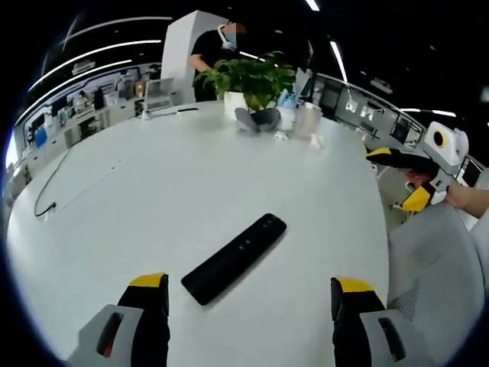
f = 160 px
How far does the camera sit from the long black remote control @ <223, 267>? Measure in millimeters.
160 mm.

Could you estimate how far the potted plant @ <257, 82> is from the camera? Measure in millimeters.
451 mm.

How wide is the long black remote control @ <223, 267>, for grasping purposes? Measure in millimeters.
36 mm.

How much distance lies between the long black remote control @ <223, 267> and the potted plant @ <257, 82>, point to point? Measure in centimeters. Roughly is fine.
56 cm.

